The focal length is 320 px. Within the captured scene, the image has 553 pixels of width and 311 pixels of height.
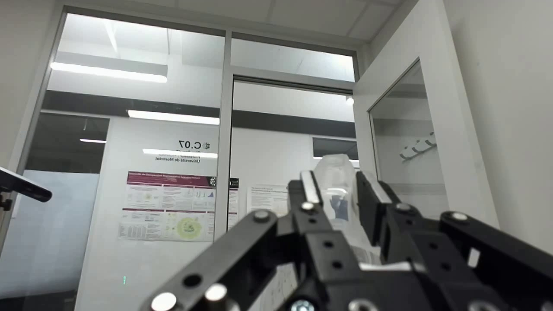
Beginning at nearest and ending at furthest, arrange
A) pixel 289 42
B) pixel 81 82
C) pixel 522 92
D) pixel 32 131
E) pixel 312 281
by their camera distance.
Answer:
1. pixel 312 281
2. pixel 522 92
3. pixel 32 131
4. pixel 81 82
5. pixel 289 42

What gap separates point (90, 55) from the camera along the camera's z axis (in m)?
2.09

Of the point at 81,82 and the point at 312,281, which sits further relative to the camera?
the point at 81,82

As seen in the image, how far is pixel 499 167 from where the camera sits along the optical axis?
1.21 meters

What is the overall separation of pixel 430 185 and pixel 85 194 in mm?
2080

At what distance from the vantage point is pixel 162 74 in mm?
2199

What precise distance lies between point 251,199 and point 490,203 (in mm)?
1539

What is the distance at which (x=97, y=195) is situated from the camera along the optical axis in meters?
2.08

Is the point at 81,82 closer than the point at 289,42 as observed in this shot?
Yes

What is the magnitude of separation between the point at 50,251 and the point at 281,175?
157.3 centimetres

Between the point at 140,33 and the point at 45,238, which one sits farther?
the point at 140,33

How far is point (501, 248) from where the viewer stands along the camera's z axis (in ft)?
0.34

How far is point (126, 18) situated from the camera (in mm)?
2191

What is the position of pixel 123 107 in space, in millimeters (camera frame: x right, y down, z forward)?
(-1039, -328, 2162)

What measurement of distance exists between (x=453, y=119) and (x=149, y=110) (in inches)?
72.49

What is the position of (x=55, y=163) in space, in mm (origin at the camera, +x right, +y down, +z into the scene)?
(-1415, 50, 2038)

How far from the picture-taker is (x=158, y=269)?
2.10 meters

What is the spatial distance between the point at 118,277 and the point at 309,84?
1852mm

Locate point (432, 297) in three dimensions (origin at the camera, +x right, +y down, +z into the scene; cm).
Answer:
(4.1, 3.7, 8.3)

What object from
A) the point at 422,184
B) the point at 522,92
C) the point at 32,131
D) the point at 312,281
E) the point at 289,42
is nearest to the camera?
the point at 312,281

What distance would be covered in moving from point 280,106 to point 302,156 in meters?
0.42

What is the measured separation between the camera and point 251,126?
2364 mm

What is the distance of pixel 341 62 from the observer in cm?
256.7
